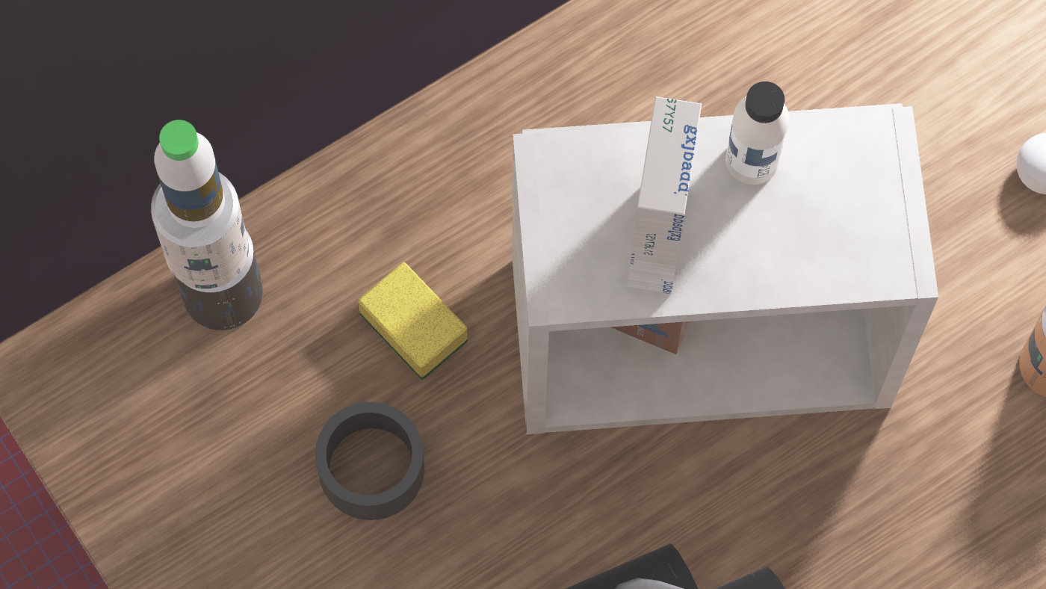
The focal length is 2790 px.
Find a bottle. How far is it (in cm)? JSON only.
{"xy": [757, 134], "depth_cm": 219.6}
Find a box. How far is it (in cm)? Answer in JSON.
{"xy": [663, 194], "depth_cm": 209.1}
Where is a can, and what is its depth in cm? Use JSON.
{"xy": [205, 245], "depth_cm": 234.7}
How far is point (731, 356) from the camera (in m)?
2.53
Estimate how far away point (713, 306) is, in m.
2.25
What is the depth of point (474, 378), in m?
2.54
